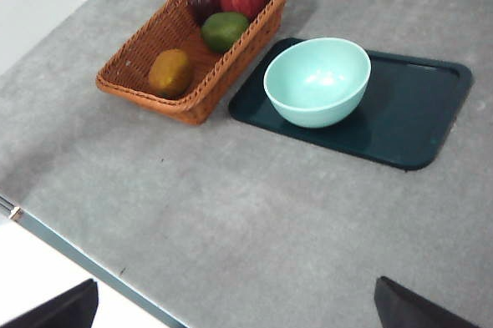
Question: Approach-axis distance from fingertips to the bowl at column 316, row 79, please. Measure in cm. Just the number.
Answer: 40.0

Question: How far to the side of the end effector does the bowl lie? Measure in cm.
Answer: right 10.2

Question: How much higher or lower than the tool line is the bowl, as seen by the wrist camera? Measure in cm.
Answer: up 4.0

